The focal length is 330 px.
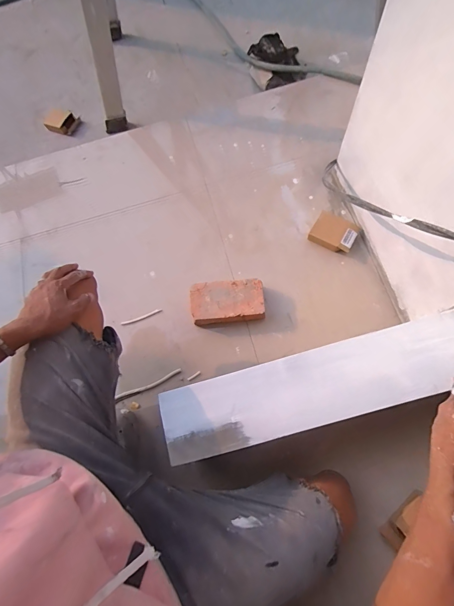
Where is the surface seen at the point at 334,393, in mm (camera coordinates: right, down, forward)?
(190, 160, 577)

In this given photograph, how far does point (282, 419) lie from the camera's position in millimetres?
570

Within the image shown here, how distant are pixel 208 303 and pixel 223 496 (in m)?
0.430

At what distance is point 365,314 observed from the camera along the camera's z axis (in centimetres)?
83.6

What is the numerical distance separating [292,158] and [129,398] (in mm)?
860

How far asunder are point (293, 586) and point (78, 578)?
37.7 centimetres

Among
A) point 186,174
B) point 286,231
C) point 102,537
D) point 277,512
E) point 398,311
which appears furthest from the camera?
point 186,174

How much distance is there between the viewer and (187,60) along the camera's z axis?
1.418 metres

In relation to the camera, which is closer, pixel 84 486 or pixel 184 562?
pixel 84 486

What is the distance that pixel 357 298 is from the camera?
0.858 meters

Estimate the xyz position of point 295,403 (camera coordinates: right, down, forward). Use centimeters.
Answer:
(12.1, 17.7, 57.7)

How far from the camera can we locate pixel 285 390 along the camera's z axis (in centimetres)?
58.5

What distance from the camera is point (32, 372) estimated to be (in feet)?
1.730

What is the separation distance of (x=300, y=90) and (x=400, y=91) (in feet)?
1.962

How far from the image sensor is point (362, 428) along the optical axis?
2.541 ft

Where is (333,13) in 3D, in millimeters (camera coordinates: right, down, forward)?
(506, -1379, 1556)

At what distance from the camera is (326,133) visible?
1.034 m

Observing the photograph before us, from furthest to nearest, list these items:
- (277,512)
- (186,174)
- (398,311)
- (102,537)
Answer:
(186,174)
(398,311)
(277,512)
(102,537)

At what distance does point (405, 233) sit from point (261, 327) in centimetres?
39.2

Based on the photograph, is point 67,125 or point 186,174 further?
point 67,125

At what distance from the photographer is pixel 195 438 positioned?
0.572 metres

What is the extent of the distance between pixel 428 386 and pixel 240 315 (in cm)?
42.1
